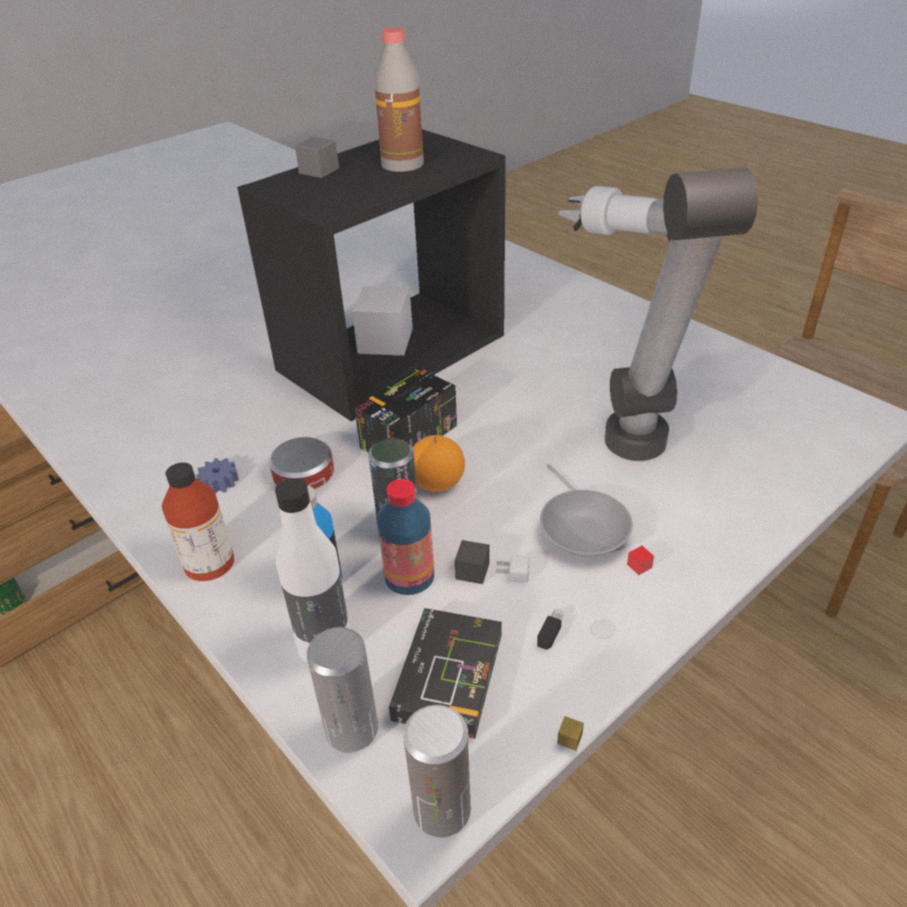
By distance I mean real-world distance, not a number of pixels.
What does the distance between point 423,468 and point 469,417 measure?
192mm

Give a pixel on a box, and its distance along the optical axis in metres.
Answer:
(383, 320), 1.275 metres

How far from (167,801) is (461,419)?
1.087 m

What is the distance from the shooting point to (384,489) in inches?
37.12

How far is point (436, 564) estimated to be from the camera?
97.8 cm

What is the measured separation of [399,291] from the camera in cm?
131.3

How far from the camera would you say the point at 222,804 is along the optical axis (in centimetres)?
166.2

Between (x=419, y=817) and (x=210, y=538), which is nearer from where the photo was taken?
(x=419, y=817)

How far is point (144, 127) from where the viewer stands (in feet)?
9.429

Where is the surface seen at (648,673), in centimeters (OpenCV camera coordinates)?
(20.6, 23.1, 85.0)

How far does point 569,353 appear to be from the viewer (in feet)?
4.358

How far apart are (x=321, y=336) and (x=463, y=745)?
0.667m

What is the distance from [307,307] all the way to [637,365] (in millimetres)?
461

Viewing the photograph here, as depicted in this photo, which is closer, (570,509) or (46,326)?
(570,509)

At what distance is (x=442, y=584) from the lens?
954 millimetres

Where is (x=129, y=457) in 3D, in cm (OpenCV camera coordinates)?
(-46.4, 0.6, 115.7)

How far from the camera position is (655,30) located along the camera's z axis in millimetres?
4640

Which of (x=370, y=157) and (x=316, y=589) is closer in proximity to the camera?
(x=316, y=589)
